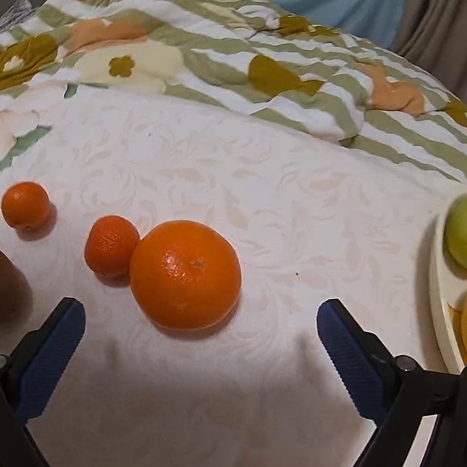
- Exceeds 8.4 centimetres in width: the large orange @ x=184, y=270? Answer yes or no.
- no
- How far is the large orange @ x=184, y=270 to the sheet @ x=241, y=54 (cm)? No need to be exact. Say it as you would aloud.
- sixty-three centimetres
- Identify whichever of the large orange @ x=184, y=270 and the sheet @ x=241, y=54 lies farther from the camera.
- the sheet
